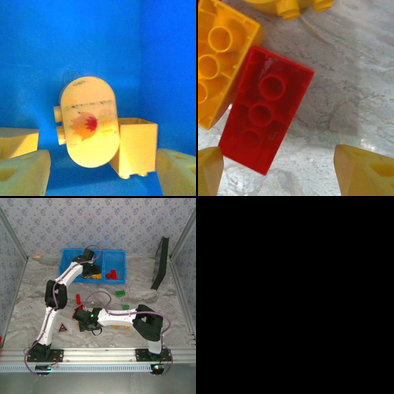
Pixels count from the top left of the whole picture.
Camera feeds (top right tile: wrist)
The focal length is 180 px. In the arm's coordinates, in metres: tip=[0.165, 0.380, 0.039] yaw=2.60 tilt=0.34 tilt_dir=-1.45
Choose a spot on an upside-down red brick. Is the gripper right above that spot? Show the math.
Upside-down red brick: pixel (265, 107)
Where the gripper would land: (280, 150)
Error right in the picture: about -0.008 m
Error up in the picture: about 0.023 m
Picture right, in the arm's axes = (cos(yaw), sin(yaw)) = (cos(2.60), sin(2.60)) = (-0.857, 0.516)
Picture up, in the arm's axes = (-sin(yaw), cos(yaw)) = (-0.516, -0.857)
Move = error right * picture right + error up * picture up = -0.008 * (-0.857, 0.516) + 0.023 * (-0.516, -0.857) = (-0.005, -0.024) m
Target = tip + move = (0.165, 0.380) + (-0.005, -0.024) = (0.160, 0.356) m
Length of the move = sqrt((-0.005)^2 + (-0.024)^2) = 0.025 m
Lined up (within 0.02 m)? 0.025 >= 0.02, so no
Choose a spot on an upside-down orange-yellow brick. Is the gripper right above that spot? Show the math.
Upside-down orange-yellow brick: pixel (211, 61)
Where the gripper would land: (280, 150)
Error right in the picture: about -0.037 m
Error up in the picture: about 0.049 m
Picture right, in the arm's axes = (cos(yaw), sin(yaw)) = (cos(2.60), sin(2.60)) = (-0.857, 0.516)
Picture up, in the arm's axes = (-sin(yaw), cos(yaw)) = (-0.516, -0.857)
Move = error right * picture right + error up * picture up = -0.037 * (-0.857, 0.516) + 0.049 * (-0.516, -0.857) = (0.006, -0.061) m
Target = tip + move = (0.165, 0.380) + (0.006, -0.061) = (0.171, 0.319) m
Length of the move = sqrt(0.006^2 + (-0.061)^2) = 0.061 m
Lined up (within 0.02 m)? 0.061 >= 0.02, so no
